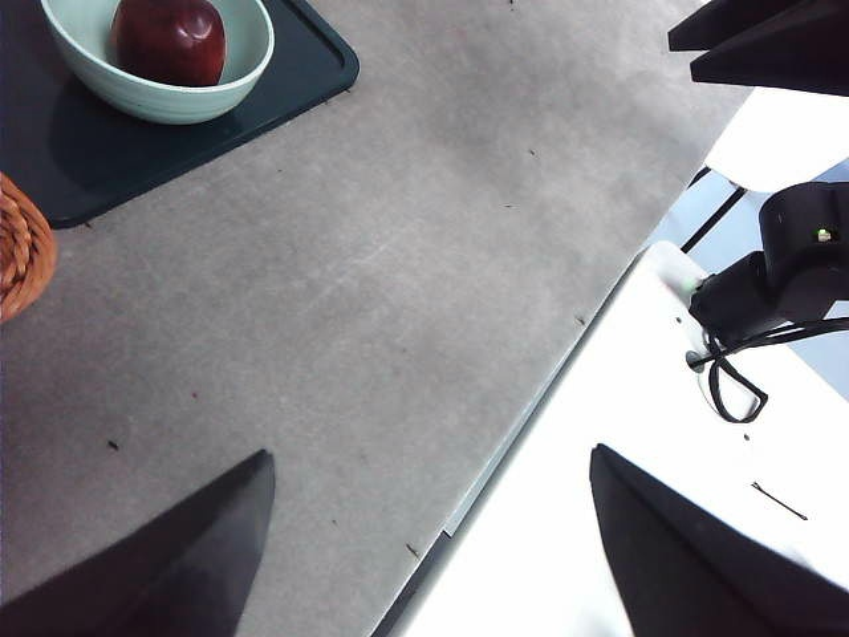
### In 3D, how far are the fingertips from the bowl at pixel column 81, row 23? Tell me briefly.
Around 36.8 centimeters, I'd say.

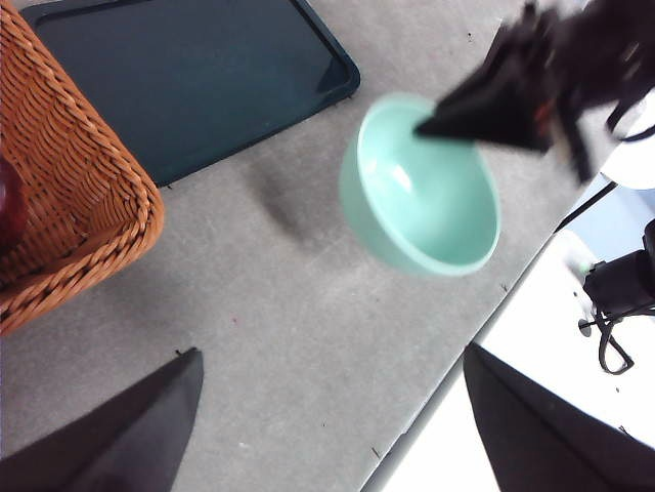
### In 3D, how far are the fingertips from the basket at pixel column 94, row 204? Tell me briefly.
Around 22.9 centimeters, I'd say.

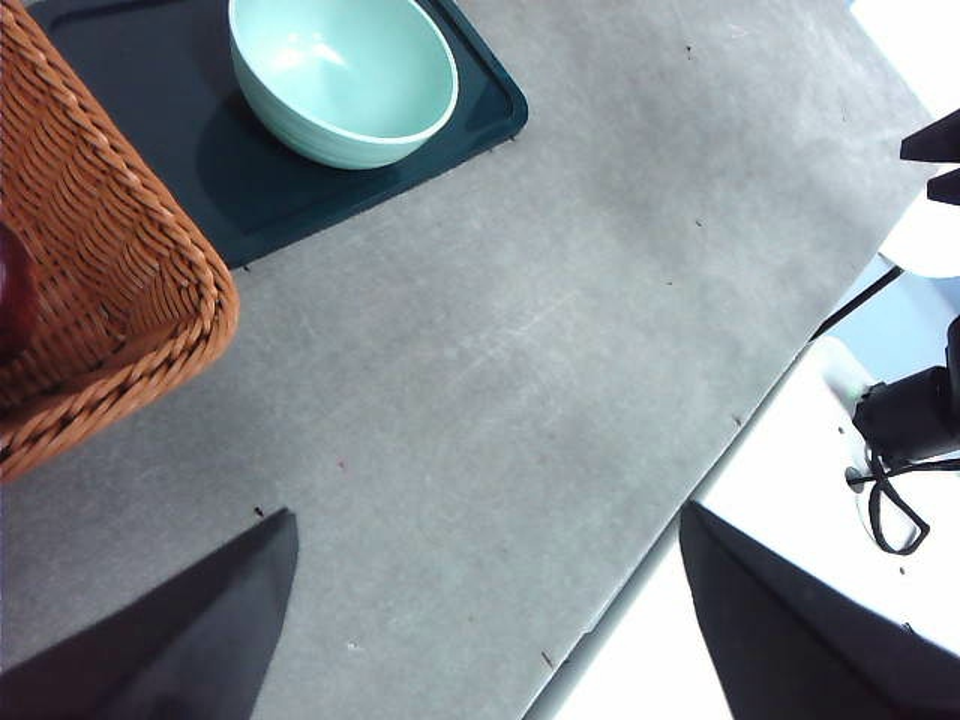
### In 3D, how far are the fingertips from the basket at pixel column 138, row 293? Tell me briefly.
Around 22.8 centimeters, I'd say.

